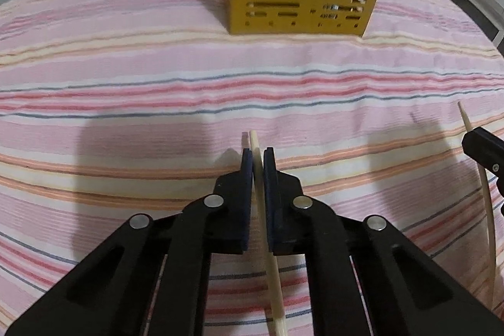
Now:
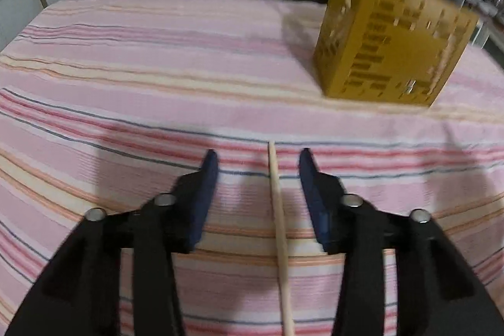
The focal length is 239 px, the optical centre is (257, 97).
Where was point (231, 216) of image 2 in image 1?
[120, 158]
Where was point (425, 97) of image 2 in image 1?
[352, 23]
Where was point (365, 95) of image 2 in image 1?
[275, 27]
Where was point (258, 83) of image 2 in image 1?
[159, 31]
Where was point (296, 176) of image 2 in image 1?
[186, 112]
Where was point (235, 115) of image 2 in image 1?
[132, 63]
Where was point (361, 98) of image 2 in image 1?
[270, 30]
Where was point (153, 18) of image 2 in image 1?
out of view
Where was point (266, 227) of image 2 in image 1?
[152, 166]
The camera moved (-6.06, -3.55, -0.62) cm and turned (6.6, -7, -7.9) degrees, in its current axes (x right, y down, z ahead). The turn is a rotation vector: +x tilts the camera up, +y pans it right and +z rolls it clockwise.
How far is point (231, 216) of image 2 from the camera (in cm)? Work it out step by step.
Same point in image 1: (120, 158)
Lens distortion: too large to triangulate
Depth by eye ≈ 14.4 cm
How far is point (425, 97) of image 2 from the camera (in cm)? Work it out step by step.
Same point in image 1: (352, 23)
Lens distortion: too large to triangulate
Depth by eye ≈ 23.1 cm
